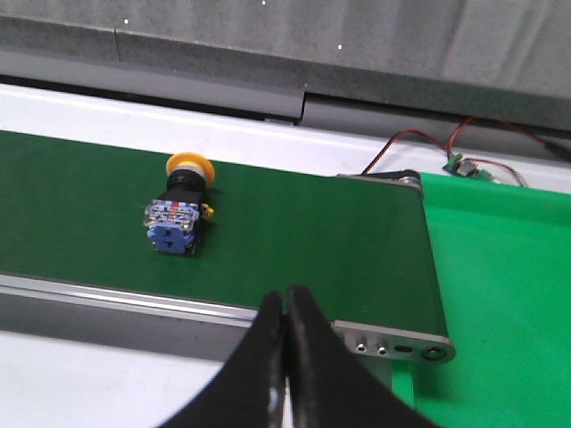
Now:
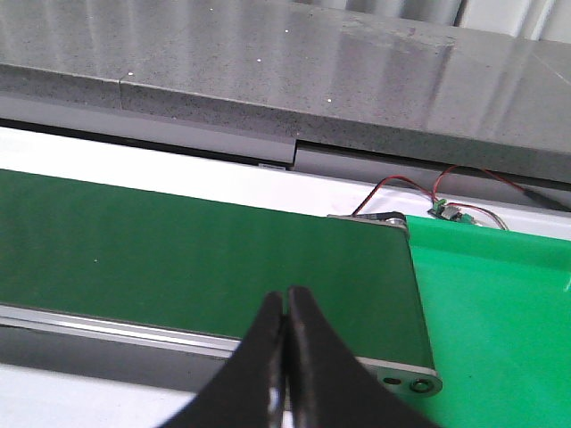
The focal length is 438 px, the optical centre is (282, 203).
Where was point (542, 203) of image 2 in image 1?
[564, 157]
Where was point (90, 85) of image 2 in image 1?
[83, 35]
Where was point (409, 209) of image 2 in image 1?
[424, 166]
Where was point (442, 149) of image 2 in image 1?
[460, 100]
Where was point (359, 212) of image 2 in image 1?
[370, 170]
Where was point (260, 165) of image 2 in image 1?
[267, 120]
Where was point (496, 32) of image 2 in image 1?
out of view
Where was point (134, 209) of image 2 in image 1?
[134, 172]
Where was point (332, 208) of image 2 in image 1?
[342, 166]
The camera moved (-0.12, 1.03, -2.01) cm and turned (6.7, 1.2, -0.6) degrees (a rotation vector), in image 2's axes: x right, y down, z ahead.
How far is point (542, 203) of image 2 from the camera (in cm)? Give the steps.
Match in image 1: (564, 157)
Lens distortion: small
Without the rotation = (564, 157) rotated by (-6.7, -1.2, 0.6) degrees = (550, 212)
Parallax in y = 212 - 203 = 9 px, too small to triangulate
Estimated depth ≈ 59.9 cm
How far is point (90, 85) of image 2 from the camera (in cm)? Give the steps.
Match in image 1: (83, 35)
Lens distortion: small
Without the rotation = (83, 35) rotated by (-6.7, -1.2, 0.6) degrees = (81, 88)
Parallax in x = 81 - 90 = -9 px, too small to triangulate
Estimated depth ≈ 54.3 cm
